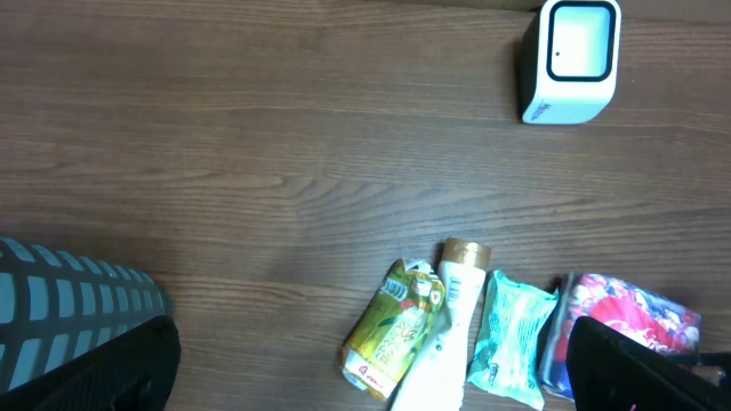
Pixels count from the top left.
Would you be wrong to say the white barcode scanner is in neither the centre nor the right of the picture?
yes
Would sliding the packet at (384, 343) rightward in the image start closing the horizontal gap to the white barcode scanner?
yes
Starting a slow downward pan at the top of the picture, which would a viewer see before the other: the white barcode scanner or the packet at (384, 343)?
the white barcode scanner
